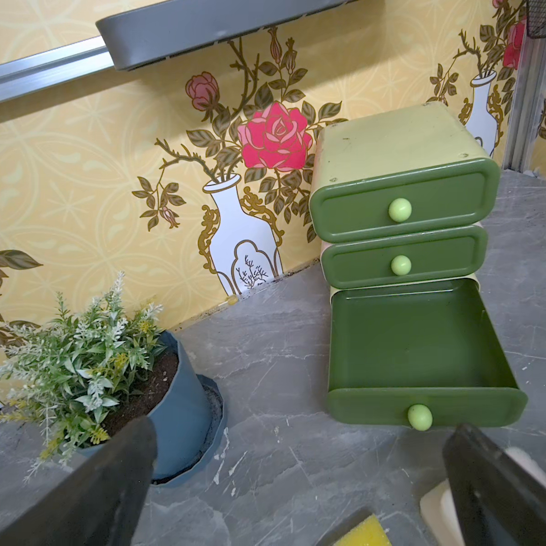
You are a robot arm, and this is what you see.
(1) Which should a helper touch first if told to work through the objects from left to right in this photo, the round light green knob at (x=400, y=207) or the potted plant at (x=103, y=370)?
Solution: the potted plant
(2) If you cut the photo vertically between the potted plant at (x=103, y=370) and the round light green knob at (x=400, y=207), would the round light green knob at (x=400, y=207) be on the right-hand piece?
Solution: yes
